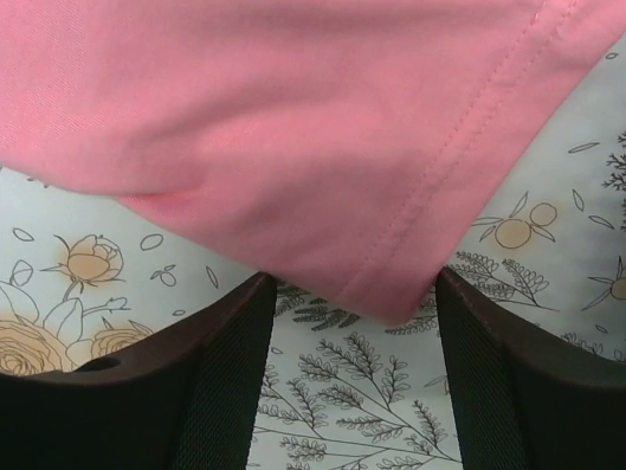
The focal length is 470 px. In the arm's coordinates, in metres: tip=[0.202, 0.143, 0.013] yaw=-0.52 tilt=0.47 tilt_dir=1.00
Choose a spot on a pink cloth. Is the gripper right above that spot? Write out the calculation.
Pink cloth: pixel (313, 102)
Going straight down, the gripper lands at: (354, 279)
Error right in the image ≈ -0.011 m
Error up in the image ≈ 0.056 m
Image right, in the arm's axes = (cos(yaw), sin(yaw)) = (cos(-0.52), sin(-0.52)) = (0.868, -0.497)
Image up, in the arm's axes = (-sin(yaw), cos(yaw)) = (0.497, 0.868)
Move = error right · image right + error up · image up = -0.011 · (0.868, -0.497) + 0.056 · (0.497, 0.868) = (0.018, 0.054) m
New position = tip + move = (0.202, 0.143) + (0.018, 0.054) = (0.220, 0.197) m
Length of the move = √(0.018² + 0.054²) = 0.057 m
Lined up (within 0.02 m)? 0.057 ≥ 0.02, so no
